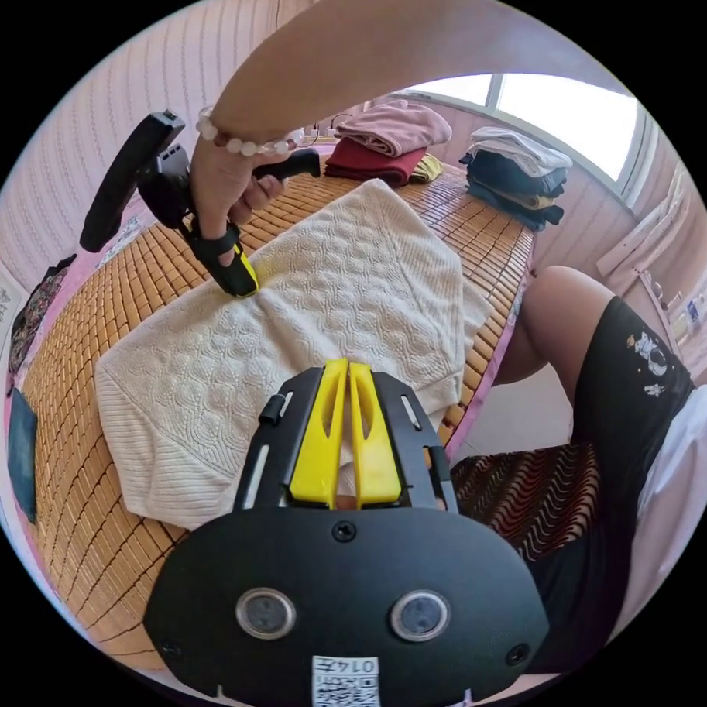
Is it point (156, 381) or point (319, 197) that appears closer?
point (156, 381)

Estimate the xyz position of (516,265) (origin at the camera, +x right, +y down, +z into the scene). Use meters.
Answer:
(0.351, -0.193, 0.372)

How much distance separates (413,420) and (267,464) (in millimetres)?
58

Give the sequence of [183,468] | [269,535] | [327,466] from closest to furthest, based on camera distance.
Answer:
[269,535]
[327,466]
[183,468]

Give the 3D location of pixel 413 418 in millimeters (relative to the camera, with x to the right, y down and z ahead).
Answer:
(25, 27, 85)

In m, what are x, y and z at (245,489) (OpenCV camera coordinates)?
(-0.034, 0.043, 0.057)

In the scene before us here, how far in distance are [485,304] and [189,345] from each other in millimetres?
386

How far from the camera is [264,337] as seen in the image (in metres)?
0.219

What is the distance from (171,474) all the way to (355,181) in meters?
0.753

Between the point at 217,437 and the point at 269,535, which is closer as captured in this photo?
the point at 269,535

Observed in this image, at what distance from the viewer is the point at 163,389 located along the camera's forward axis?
0.183 metres

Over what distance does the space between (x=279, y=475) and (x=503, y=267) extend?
0.490 metres

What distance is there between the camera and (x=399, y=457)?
70mm

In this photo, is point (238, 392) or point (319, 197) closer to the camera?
point (238, 392)

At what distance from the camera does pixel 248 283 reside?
23.1cm

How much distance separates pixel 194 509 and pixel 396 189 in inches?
29.84

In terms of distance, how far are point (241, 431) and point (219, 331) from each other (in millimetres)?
117

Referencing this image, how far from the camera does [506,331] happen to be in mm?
286

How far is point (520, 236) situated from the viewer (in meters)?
0.459

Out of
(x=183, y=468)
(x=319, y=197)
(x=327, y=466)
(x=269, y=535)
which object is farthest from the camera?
(x=319, y=197)

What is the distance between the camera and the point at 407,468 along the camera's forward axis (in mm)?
66

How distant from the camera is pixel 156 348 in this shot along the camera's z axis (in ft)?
0.683

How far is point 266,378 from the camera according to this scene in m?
0.194
